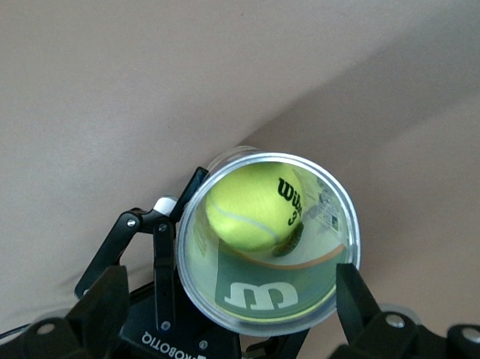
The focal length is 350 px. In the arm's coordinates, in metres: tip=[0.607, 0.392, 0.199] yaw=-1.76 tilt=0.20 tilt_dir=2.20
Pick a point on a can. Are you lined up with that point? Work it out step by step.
Can: pixel (256, 294)
Spot straight below the gripper: (245, 229)
Gap right in the image ≈ 0.008 m
Gap up in the image ≈ -0.028 m
Image right, in the arm's axes = (cos(yaw), sin(yaw)) = (cos(-1.76), sin(-1.76)) = (-0.188, -0.982)
Image up, in the arm's axes = (-sin(yaw), cos(yaw)) = (0.982, -0.188)
Move = gap right · image right + gap up · image up = 0.008 · (-0.188, -0.982) + (-0.028) · (0.982, -0.188) = (-0.029, -0.003) m
New position = tip + move = (0.607, 0.392) + (-0.029, -0.003) = (0.578, 0.389) m
Distance to move = √((-0.029)² + (-0.003)²) = 0.029 m
Lined up (within 0.02 m)? 0.029 ≥ 0.02, so no
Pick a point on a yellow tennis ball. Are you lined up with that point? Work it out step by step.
Yellow tennis ball: pixel (255, 206)
Spot straight below the gripper: (245, 229)
Gap right in the image ≈ 0.005 m
Gap up in the image ≈ 0.012 m
Image right, in the arm's axes = (cos(yaw), sin(yaw)) = (cos(-1.76), sin(-1.76)) = (-0.188, -0.982)
Image up, in the arm's axes = (-sin(yaw), cos(yaw)) = (0.982, -0.188)
Move = gap right · image right + gap up · image up = 0.005 · (-0.188, -0.982) + 0.012 · (0.982, -0.188) = (0.011, -0.007) m
New position = tip + move = (0.607, 0.392) + (0.011, -0.007) = (0.618, 0.385) m
Distance to move = √(0.011² + (-0.007)²) = 0.013 m
Lined up (within 0.02 m)? 0.013 < 0.02, so yes
